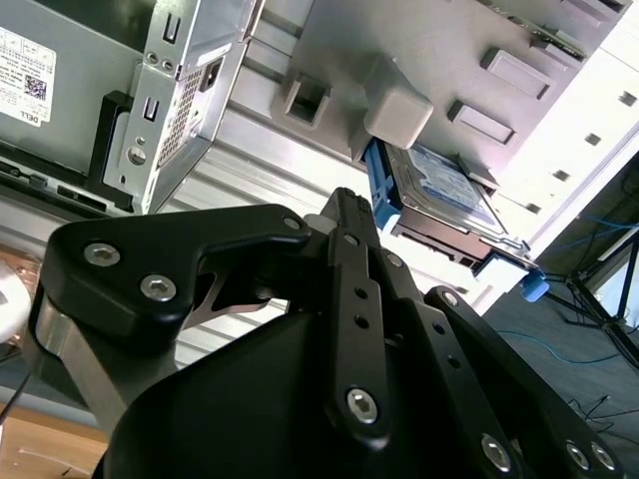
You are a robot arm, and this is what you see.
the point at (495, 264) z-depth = 24.1 cm
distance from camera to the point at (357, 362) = 7.3 cm
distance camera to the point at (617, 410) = 182.9 cm
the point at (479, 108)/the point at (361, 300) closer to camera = The point at (361, 300)
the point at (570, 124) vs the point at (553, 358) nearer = The point at (570, 124)
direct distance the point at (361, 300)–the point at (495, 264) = 17.8 cm
